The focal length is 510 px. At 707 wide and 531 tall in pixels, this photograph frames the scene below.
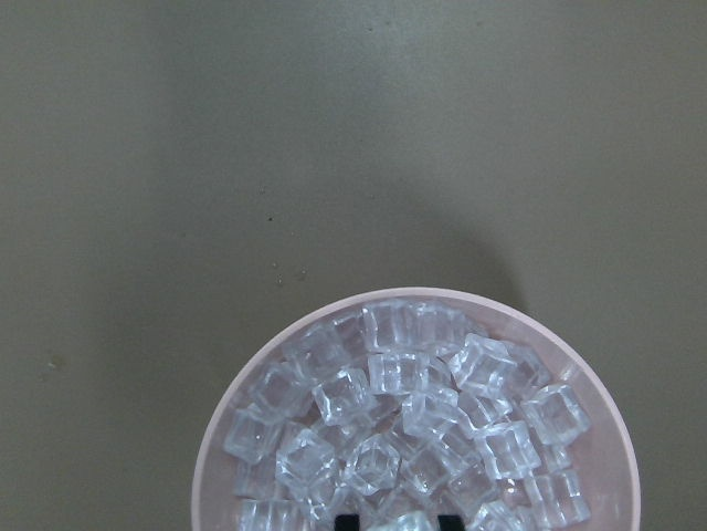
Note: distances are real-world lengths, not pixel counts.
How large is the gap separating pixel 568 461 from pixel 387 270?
145mm

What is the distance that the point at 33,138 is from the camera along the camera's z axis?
0.32 m

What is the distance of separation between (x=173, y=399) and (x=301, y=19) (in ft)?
0.82

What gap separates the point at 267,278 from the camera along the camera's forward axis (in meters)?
0.32

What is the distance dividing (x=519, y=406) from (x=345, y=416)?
3.55 inches

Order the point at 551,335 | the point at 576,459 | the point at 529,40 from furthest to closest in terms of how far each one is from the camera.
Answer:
the point at 529,40 → the point at 576,459 → the point at 551,335

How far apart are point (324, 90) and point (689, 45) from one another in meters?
0.23

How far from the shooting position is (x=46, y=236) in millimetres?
319

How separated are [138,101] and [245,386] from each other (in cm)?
19.5

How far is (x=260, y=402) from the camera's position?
0.24 m

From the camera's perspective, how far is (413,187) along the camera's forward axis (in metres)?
0.32

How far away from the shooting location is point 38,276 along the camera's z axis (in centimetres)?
32.1

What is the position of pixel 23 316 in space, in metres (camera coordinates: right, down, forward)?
(-0.209, 0.033, 0.322)

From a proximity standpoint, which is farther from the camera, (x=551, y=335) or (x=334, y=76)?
(x=334, y=76)

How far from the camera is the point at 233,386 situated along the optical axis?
0.742 feet

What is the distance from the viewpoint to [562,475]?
261mm

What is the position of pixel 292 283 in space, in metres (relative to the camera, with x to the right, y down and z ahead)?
(-0.039, 0.012, 0.322)

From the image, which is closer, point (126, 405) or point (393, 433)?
point (393, 433)

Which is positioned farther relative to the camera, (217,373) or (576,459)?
(217,373)

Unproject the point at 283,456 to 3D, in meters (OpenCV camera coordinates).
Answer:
(-0.037, 0.098, 0.262)

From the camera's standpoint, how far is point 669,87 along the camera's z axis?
1.036ft

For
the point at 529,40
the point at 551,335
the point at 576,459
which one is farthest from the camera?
the point at 529,40
